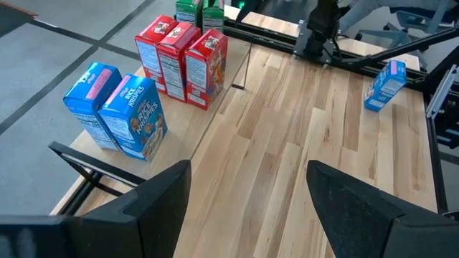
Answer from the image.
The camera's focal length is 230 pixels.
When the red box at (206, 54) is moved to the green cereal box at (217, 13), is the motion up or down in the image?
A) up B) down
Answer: A
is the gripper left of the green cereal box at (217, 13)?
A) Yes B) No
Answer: B
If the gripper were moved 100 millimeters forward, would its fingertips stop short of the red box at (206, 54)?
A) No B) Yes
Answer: B
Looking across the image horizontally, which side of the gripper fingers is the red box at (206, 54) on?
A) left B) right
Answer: A
